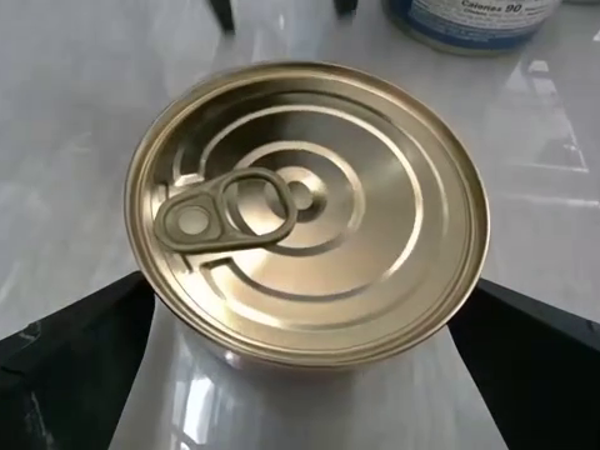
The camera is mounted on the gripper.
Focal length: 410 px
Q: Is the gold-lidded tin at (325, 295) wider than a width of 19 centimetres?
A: no
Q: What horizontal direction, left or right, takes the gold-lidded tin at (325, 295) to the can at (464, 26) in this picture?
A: right
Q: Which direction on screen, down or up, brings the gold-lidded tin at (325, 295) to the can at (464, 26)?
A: up
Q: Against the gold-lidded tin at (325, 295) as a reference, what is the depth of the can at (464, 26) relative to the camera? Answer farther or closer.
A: farther
